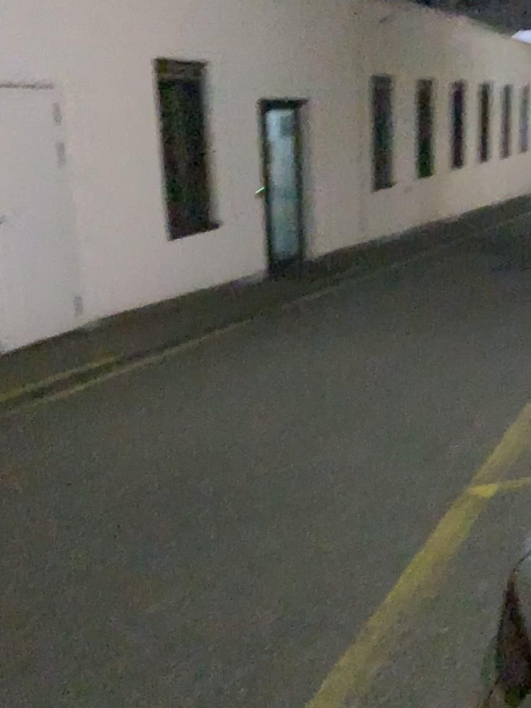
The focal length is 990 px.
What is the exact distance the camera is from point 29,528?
14.4ft

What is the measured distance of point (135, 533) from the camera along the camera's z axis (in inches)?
169

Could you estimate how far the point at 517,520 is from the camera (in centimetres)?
416

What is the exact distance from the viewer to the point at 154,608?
3.52 metres

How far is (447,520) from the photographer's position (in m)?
4.26

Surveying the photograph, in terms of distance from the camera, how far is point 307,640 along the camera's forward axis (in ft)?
10.6

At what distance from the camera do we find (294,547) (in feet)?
13.3
